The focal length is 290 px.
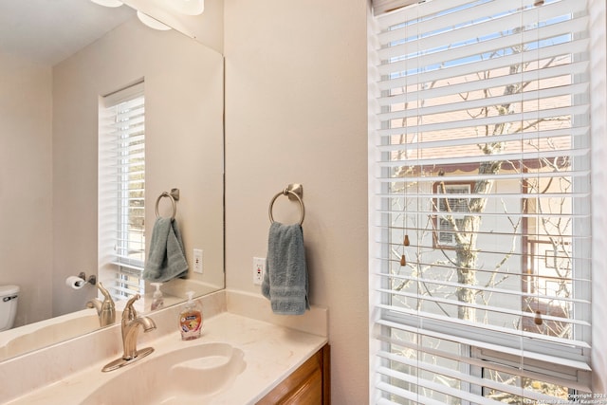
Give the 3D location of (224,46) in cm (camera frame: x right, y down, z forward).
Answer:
(-36, -72, 135)

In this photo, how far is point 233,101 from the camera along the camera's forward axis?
51.5 inches

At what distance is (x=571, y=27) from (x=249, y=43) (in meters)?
1.08

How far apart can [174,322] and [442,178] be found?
1.08 metres

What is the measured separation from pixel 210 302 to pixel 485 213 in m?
1.08

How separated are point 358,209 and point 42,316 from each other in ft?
3.26

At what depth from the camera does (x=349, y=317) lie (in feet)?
3.37

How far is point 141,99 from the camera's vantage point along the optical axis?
1.13 meters

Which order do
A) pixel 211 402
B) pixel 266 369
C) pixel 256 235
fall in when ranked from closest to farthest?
pixel 211 402 → pixel 266 369 → pixel 256 235

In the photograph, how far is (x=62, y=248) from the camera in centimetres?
88

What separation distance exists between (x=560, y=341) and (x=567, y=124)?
59 centimetres

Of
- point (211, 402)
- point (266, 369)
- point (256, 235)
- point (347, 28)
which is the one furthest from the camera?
point (256, 235)

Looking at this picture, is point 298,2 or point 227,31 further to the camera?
point 227,31

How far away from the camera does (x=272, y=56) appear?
119cm

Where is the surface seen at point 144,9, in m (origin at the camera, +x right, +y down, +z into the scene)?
(-0.58, -0.71, 1.08)

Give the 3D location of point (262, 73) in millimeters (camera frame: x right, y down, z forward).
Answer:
(-171, -535, 1221)

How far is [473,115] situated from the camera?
3.07 ft

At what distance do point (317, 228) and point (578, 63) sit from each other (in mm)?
873

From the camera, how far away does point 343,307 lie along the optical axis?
104 centimetres

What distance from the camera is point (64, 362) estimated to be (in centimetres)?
82

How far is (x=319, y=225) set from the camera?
109 centimetres

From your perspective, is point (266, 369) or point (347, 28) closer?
point (266, 369)

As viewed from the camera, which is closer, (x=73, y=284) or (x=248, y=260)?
(x=73, y=284)
